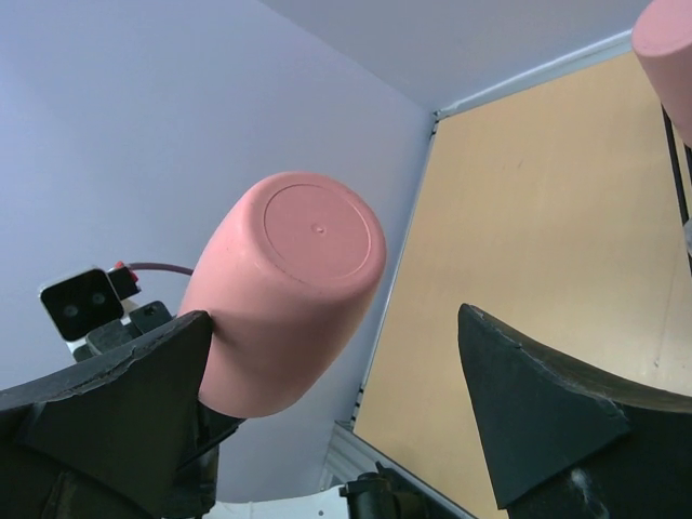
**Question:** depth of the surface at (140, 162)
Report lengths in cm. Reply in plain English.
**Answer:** The z-distance from the camera to the surface at (140, 162) is 68.1 cm.

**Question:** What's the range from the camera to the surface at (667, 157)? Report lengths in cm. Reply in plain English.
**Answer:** From the lens, the surface at (667, 157) is about 52.6 cm away.

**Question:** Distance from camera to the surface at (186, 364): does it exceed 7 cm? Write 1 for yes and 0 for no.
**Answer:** 1

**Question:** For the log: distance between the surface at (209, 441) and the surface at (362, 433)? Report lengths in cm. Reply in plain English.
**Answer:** Going straight from the surface at (209, 441) to the surface at (362, 433) covers 62.7 cm.

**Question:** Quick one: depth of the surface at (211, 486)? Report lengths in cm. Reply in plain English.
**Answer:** Looking through the camera, the surface at (211, 486) is about 37.4 cm away.

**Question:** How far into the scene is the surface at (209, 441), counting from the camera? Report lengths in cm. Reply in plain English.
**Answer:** The distance between the lens and the surface at (209, 441) is 25.6 cm.

